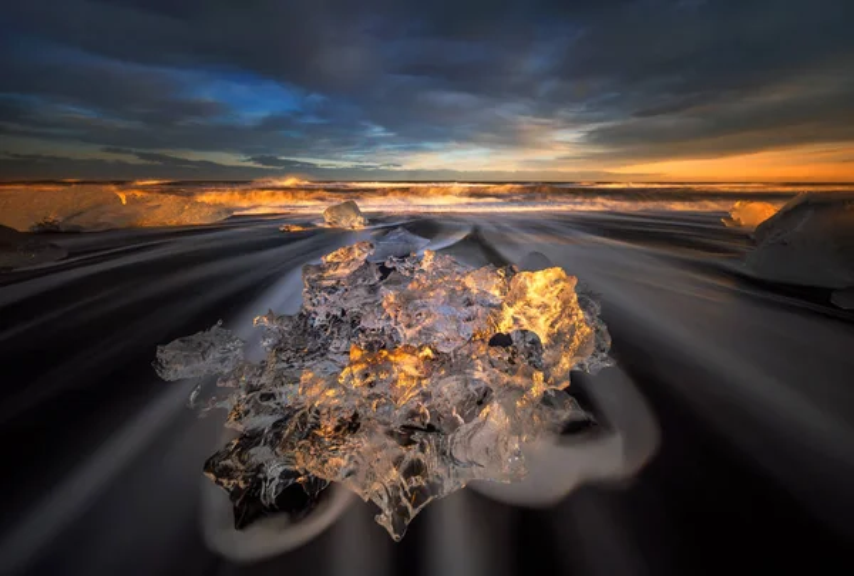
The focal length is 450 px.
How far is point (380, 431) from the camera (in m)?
0.647
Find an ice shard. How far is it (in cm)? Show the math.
Location: (396, 381)
Edges: (229, 424), (605, 330)
Apparent size = √((605 - 229)² + (424 - 330)²) = 388 px
Actual size ≈ 62.1 cm
Distance = focal length × actual size / apparent size = 450 × 62.1 / 388 = 72.0 cm
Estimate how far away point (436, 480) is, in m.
0.634
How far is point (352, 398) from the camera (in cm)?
66.9
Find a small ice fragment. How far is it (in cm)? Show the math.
Location: (199, 354)
Edges: (154, 366), (242, 344)
Apparent size = √((242 - 154)² + (366 - 344)²) = 91 px
Actual size ≈ 19.2 cm
Distance = focal length × actual size / apparent size = 450 × 19.2 / 91 = 94.9 cm
